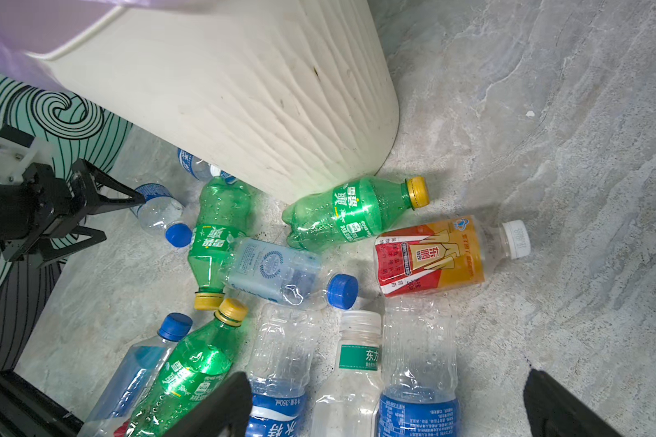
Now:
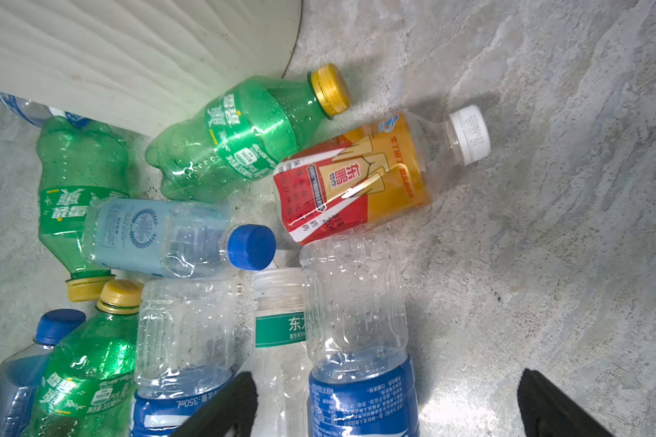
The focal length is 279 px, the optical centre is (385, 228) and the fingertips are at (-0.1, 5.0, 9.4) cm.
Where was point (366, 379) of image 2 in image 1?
[429, 403]
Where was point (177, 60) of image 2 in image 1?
[325, 162]
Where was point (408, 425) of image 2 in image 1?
out of view
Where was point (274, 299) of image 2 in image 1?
[356, 333]
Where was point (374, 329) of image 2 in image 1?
[437, 367]
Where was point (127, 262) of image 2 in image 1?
[252, 287]
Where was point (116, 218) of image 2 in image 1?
[251, 253]
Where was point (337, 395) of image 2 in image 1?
[406, 410]
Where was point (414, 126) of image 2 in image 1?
[479, 229]
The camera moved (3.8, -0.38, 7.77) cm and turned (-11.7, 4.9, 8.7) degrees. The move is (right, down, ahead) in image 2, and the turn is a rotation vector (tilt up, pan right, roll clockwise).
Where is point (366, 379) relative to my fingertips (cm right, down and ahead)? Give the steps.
Match in image 1: (429, 403)
Lens distortion: small
With the camera's turn undone = (429, 403) rotated by (11.7, -4.9, -8.7) degrees = (421, 325)
Parallax in x = 421 - 366 = 55 px
Pixels from centre = 421 - 385 = 36 px
Depth = (focal length * move right - pixels from centre * move ahead) / parallax = (279 * 3.8 - 36 * 7.77) / 55 = (1060.2 - 279.72) / 55 = 780.48 / 55 = 14.2 cm
Right of the camera: about -1.0 cm
Down from the camera: about 7.2 cm
Offset = (right, down, depth) - fingertips = (-1.0, 7.2, 14.2) - (-0.1, 5.0, 9.4) = (-0.9, 2.2, 4.8) cm
Would closing now pinch that exact spot? no
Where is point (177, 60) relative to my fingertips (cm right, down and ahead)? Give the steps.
Match in image 1: (325, 162)
Lens distortion: small
With the camera's turn undone = (325, 162) rotated by (11.7, -4.9, -8.7) degrees = (279, 109)
Parallax in x = 279 - 177 = 102 px
Pixels from centre = 279 - 385 = -106 px
Depth = (focal length * move right - pixels from centre * move ahead) / parallax = (279 * 3.8 - (-106) * 7.77) / 102 = (1060.2 - (-823.62)) / 102 = 1883.82 / 102 = 18.5 cm
Right of the camera: about -13.9 cm
Down from the camera: about -10.5 cm
Offset = (right, down, depth) - fingertips = (-13.9, -10.5, 18.5) - (-0.1, 5.0, 9.4) = (-13.8, -15.5, 9.1) cm
Would closing now pinch that exact spot? no
